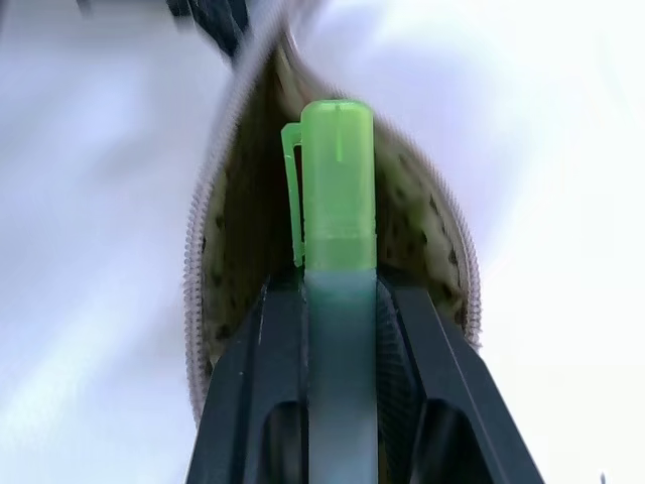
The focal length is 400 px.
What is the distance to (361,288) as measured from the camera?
8.3 cm

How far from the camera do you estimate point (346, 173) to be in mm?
85

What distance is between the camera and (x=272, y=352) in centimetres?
6.3

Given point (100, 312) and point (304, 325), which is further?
point (100, 312)

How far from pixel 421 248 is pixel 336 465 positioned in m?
0.056

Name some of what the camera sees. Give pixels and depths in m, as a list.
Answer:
- green-capped marker (339, 203): 0.084 m

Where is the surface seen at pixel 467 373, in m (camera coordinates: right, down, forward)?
(0.023, 0.021, 0.062)

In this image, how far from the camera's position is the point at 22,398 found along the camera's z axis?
17.4cm

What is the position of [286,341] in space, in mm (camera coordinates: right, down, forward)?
(-5, 16, 64)

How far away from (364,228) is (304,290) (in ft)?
0.060

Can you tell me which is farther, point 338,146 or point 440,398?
point 338,146

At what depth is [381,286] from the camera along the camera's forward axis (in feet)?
0.268

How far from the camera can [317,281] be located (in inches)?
3.25

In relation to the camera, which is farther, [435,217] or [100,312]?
[100,312]

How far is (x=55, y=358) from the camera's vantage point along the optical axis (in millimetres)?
180

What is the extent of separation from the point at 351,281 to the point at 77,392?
6.33 inches

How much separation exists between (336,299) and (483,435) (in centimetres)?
3.7

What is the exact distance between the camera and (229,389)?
60 mm
